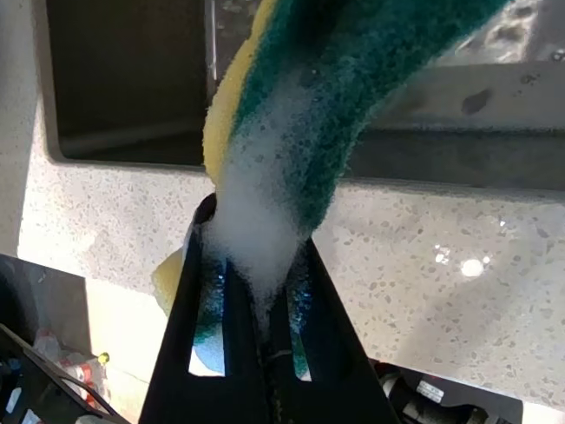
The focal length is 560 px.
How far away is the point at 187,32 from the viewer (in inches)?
22.63

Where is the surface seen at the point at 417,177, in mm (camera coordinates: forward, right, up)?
(328, 72, 19)

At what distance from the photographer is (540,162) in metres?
0.36

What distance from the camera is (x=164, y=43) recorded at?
55.5 centimetres

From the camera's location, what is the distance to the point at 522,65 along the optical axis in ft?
1.44

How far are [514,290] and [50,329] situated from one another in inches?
78.57

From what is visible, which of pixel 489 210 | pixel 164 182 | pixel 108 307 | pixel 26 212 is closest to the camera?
pixel 489 210

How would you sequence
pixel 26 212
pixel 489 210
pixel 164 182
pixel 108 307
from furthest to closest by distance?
1. pixel 108 307
2. pixel 26 212
3. pixel 164 182
4. pixel 489 210

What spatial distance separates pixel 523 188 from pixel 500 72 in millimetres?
183

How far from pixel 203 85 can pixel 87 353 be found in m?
1.57

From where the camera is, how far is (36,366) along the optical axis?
1.904 ft

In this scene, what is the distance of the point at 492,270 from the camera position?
0.30 metres

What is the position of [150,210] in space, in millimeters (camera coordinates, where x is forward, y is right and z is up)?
(416, -102, 1)

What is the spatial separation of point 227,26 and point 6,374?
0.45 metres

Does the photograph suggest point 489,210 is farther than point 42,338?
No

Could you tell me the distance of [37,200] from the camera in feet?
1.62

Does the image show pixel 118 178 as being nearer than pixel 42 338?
Yes

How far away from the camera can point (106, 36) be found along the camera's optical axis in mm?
501

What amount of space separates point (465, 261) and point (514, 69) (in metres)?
0.21

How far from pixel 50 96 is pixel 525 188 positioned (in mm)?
376

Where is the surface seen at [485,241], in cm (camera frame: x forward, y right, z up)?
(29.6, 9.9, -1.5)

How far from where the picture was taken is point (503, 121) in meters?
0.47

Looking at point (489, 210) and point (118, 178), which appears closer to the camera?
point (489, 210)
